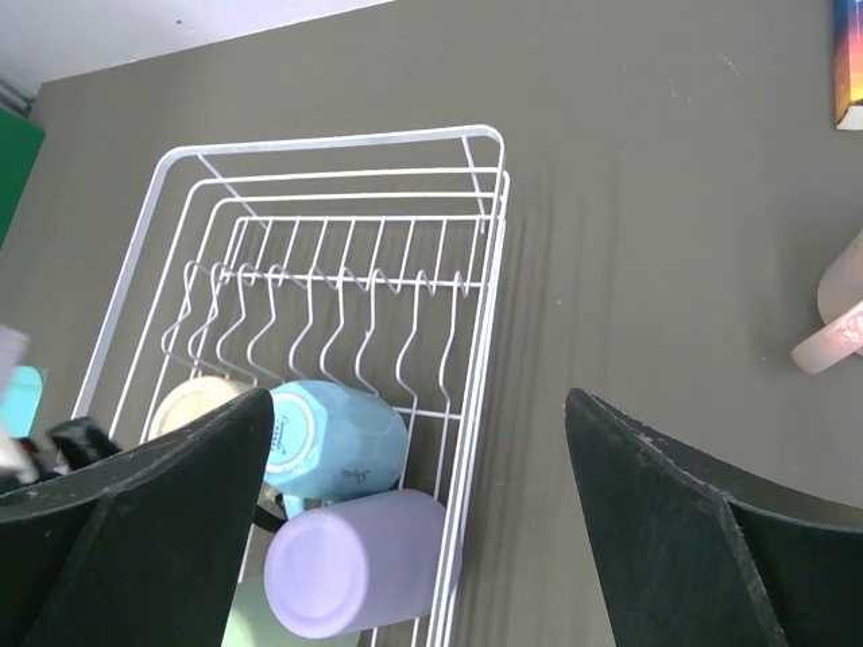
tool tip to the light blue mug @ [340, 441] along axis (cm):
7
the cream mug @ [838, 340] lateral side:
right
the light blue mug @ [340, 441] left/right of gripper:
left
